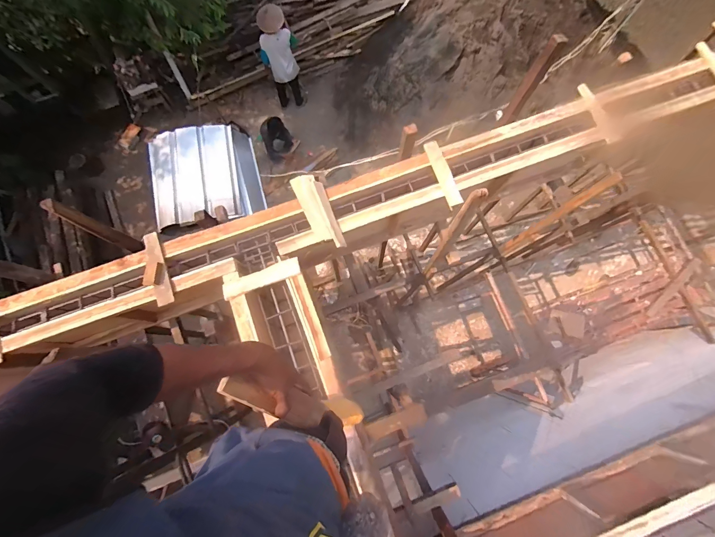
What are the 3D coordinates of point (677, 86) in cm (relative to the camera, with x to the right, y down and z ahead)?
(164.7, -93.9, 167.8)

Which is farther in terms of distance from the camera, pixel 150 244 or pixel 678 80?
pixel 678 80

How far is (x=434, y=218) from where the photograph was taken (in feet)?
5.856

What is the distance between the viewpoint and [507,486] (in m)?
1.964

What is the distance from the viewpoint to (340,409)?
50.81 inches

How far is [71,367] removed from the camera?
0.316m

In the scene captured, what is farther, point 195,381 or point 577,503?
point 577,503

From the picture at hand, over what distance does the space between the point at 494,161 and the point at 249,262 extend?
128.6 cm

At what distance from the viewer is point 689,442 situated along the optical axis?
1496 millimetres

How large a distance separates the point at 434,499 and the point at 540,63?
220.8 centimetres

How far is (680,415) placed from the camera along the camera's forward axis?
5.936ft

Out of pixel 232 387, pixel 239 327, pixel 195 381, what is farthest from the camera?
pixel 239 327

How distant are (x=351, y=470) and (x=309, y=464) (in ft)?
2.999

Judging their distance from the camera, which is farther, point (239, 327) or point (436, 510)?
point (436, 510)

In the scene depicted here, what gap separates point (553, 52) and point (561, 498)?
2090 millimetres

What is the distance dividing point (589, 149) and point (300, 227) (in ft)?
5.018

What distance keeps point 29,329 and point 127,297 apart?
432mm

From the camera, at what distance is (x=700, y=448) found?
4.711 ft

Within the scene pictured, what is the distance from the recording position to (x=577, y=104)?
158.3 cm

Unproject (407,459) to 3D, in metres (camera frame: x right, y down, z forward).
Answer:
(0.369, 1.413, 2.422)

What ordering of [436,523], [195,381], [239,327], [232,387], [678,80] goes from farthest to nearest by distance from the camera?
[678,80]
[436,523]
[239,327]
[232,387]
[195,381]

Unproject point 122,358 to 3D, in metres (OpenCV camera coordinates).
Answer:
(-0.267, 0.102, 0.369)

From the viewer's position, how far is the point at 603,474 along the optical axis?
4.945 feet
